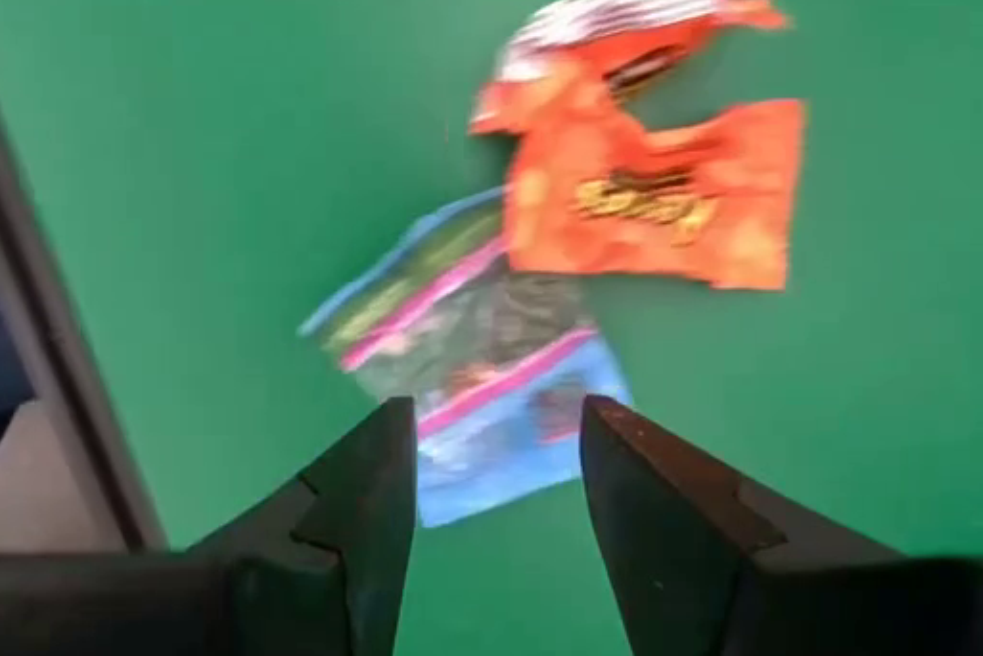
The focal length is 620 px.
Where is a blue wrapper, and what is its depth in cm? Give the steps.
Location: (449, 367)
Opposite edges: (397, 242), (549, 486)
Size in the image = sqrt((549 - 397)^2 + (486 - 242)^2) = 287 px
True size ≈ 8.9 cm
Distance = focal length * true size / size in the image = 620 * 8.9 / 287 = 19.2 cm
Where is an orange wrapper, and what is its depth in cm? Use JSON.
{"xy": [650, 194], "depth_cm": 16.1}
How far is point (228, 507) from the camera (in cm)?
19.9
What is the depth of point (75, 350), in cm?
18.8
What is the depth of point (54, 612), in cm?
3.5
